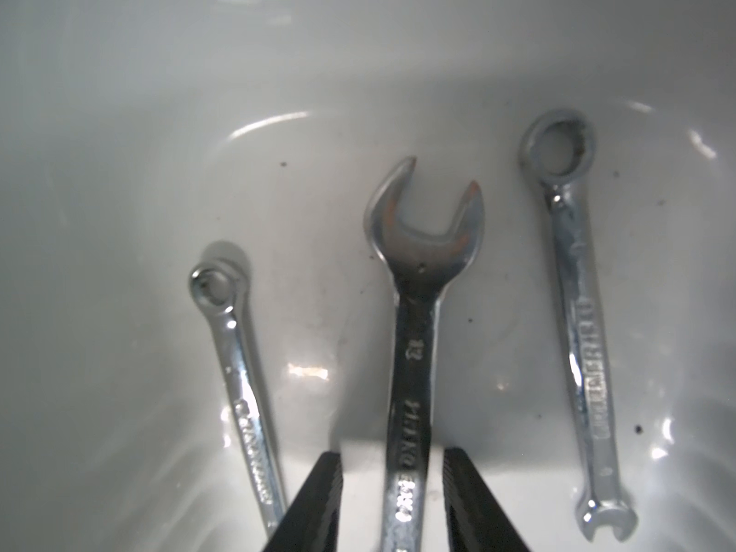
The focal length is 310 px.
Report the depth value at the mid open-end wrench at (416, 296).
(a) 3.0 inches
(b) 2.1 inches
(a)
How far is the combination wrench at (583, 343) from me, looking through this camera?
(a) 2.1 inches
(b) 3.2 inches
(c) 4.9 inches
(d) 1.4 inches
(b)
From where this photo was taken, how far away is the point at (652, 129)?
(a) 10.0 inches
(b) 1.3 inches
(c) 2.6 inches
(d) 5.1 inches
(c)
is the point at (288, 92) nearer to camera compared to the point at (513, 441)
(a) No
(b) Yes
(b)
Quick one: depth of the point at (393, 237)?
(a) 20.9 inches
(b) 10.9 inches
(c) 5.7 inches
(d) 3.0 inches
(d)
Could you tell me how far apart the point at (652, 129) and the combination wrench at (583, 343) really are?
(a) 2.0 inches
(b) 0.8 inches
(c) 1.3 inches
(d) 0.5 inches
(a)
